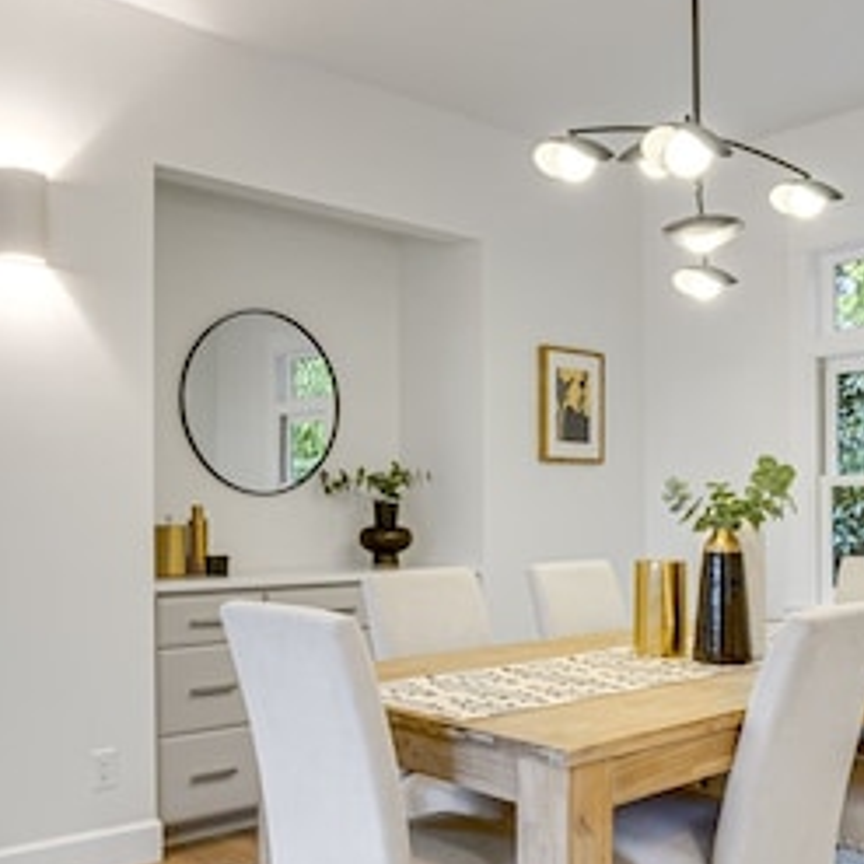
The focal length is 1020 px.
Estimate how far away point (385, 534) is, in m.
4.309
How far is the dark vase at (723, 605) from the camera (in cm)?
246.9
